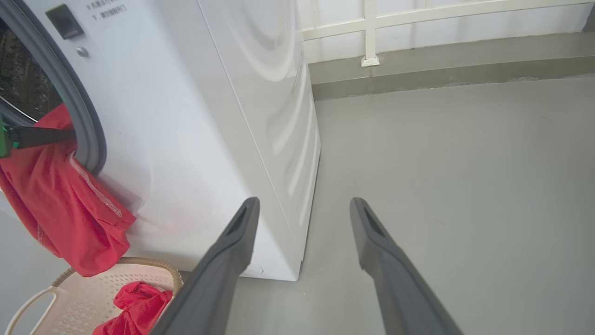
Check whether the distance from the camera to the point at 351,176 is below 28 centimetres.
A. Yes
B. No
B.

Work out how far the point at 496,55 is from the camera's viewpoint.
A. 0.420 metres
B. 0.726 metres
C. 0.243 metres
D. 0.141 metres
B.

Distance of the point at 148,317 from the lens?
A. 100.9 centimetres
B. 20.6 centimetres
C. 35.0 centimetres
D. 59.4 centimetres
C.

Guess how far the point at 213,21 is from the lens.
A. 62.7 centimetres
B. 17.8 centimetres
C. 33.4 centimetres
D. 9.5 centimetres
B.

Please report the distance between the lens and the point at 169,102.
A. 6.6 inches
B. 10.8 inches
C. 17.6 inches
A.

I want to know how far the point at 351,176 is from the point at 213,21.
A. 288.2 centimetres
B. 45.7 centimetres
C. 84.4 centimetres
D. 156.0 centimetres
B.

